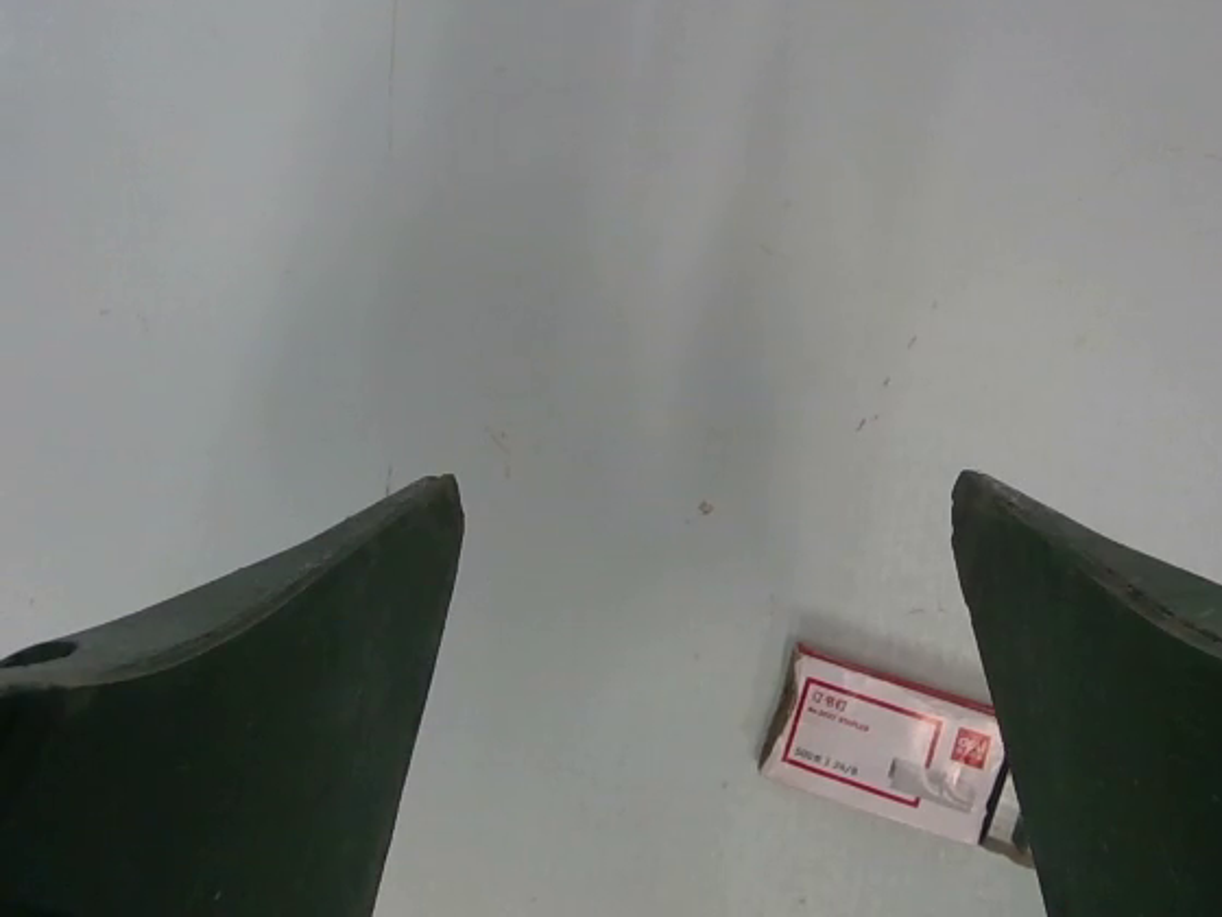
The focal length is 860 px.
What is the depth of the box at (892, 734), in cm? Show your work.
Physical size ≈ 4.1 cm
Opposite edges: (868, 811), (910, 683)
Size in the image = sqrt((910 - 868)^2 + (811 - 683)^2) = 135 px
Depth = focal length * physical size / size in the image = 860 * 4.1 / 135 = 26.1 cm
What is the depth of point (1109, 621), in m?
0.090
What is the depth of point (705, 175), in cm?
28.1
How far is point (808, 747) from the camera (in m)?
0.257
